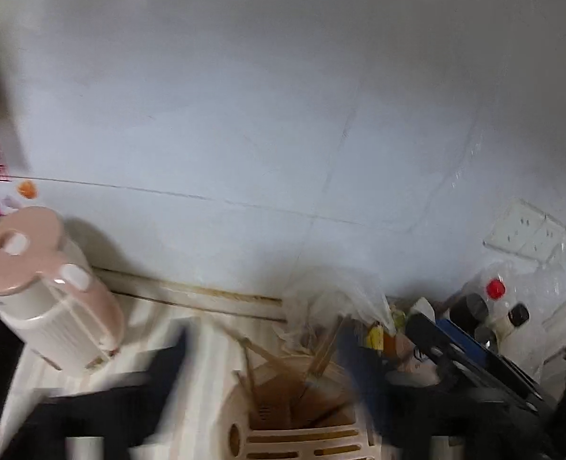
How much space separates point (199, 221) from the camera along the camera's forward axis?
1.144 feet

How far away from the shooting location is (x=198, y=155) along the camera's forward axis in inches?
11.12

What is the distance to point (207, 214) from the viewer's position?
0.341 metres

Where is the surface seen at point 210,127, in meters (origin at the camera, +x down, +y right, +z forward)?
(-0.099, -0.069, 0.260)

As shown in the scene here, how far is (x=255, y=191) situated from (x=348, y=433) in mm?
262

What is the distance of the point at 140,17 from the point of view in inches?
6.88

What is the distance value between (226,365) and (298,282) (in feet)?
0.578

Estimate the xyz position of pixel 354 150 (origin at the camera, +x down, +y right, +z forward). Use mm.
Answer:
(-79, 71, 275)

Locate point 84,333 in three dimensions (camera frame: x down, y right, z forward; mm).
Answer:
(130, -253, 288)

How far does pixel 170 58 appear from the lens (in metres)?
0.207

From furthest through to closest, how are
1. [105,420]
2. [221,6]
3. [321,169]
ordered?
[321,169] > [221,6] > [105,420]

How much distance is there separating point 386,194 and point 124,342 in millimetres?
441

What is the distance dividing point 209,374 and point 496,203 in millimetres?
485

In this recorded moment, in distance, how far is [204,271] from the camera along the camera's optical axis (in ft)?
1.390

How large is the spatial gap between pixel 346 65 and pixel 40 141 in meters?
0.352

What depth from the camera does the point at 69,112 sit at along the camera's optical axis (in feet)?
0.757

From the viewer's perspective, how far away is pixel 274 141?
0.271m

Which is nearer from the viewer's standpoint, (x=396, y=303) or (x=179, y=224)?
(x=179, y=224)

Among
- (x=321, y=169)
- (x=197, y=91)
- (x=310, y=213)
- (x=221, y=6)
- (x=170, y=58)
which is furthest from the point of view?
(x=310, y=213)

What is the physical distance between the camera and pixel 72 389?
1.012 ft

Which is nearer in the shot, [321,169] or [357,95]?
[357,95]

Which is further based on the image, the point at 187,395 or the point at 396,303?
the point at 396,303

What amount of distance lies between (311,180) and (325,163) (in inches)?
0.98
